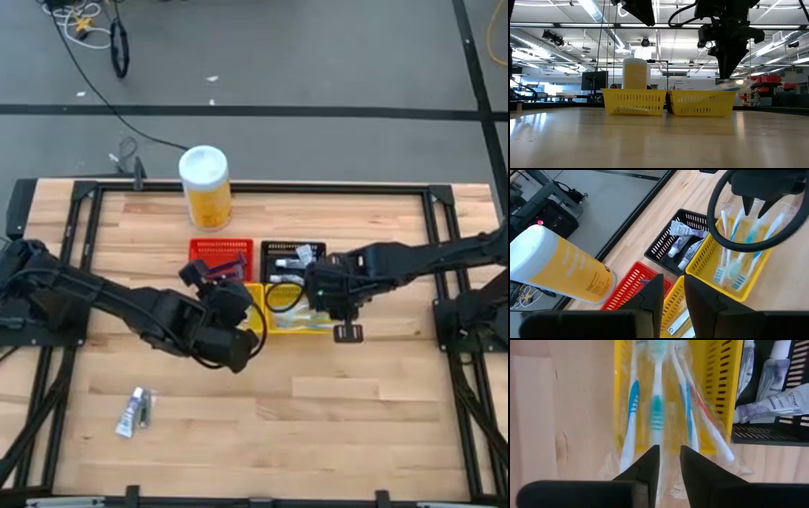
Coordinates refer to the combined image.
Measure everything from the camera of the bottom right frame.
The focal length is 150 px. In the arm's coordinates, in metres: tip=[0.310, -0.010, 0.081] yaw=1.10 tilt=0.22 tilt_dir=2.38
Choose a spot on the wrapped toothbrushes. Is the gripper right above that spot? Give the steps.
Wrapped toothbrushes: pixel (656, 410)
Spot straight below the gripper: (667, 439)
Offset right in the image ~ -0.010 m
Offset up in the image ~ 0.026 m
Image right, in the arm's axes = (cos(yaw), sin(yaw)) = (cos(1.10), sin(1.10)) = (0.454, 0.891)
Image up, in the arm's axes = (-sin(yaw), cos(yaw)) = (-0.891, 0.454)
Move = offset right * image right + offset up * image up = -0.010 * (0.454, 0.891) + 0.026 * (-0.891, 0.454) = (-0.028, 0.003) m
Goal = tip + move = (0.310, -0.010) + (-0.028, 0.003) = (0.282, -0.007) m
Length of the move = sqrt((-0.028)**2 + 0.003**2) = 0.028 m
Lined up (within 0.02 m)? 0.028 >= 0.02, so no
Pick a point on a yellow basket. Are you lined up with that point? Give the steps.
Yellow basket: pixel (728, 382)
Spot straight below the gripper: (667, 439)
Offset right in the image ~ 0.060 m
Offset up in the image ~ 0.054 m
Image right, in the arm's axes = (cos(yaw), sin(yaw)) = (cos(1.10), sin(1.10)) = (0.454, 0.891)
Image up, in the arm's axes = (-sin(yaw), cos(yaw)) = (-0.891, 0.454)
Move = offset right * image right + offset up * image up = 0.060 * (0.454, 0.891) + 0.054 * (-0.891, 0.454) = (-0.021, 0.078) m
Goal = tip + move = (0.310, -0.010) + (-0.021, 0.078) = (0.289, 0.068) m
Length of the move = sqrt((-0.021)**2 + 0.078**2) = 0.081 m
Lined up (within 0.02 m)? 0.081 >= 0.02, so no
